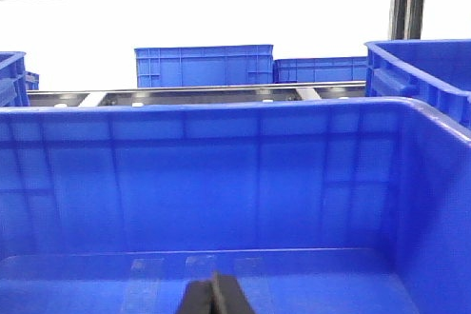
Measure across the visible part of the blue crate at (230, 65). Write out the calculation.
Physical size: about 37.7 cm
Edges: (137, 68), (272, 64)
Apparent size = sqrt((272 - 137)^2 + (68 - 64)^2) = 135 px
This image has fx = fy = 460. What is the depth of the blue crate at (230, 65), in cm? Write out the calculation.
Distance = focal length * physical size / apparent size = 460 * 37.7 / 135 = 128.5 cm
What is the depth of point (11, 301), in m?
0.423
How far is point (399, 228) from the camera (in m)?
0.429
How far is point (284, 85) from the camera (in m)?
1.039
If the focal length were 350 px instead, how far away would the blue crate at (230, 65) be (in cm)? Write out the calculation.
Distance = focal length * physical size / apparent size = 350 * 37.7 / 135 = 97.7 cm
